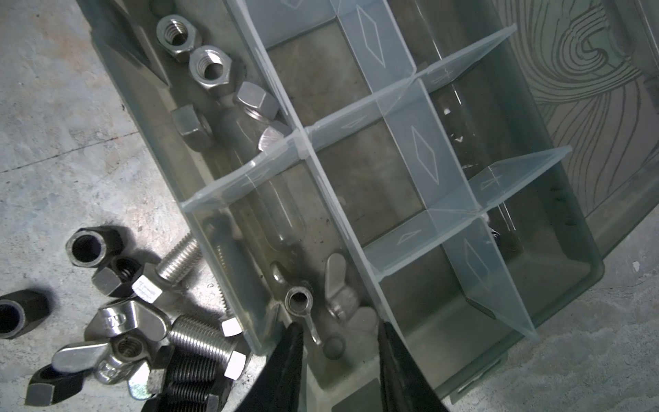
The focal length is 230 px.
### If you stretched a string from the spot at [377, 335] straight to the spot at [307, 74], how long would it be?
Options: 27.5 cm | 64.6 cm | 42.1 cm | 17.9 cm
17.9 cm

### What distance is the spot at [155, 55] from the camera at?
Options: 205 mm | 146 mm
146 mm

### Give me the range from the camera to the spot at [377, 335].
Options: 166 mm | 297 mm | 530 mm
166 mm

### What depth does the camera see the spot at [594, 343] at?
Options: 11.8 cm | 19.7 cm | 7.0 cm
19.7 cm

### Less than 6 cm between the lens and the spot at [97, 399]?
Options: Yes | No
No

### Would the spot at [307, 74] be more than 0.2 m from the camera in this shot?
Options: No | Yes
No

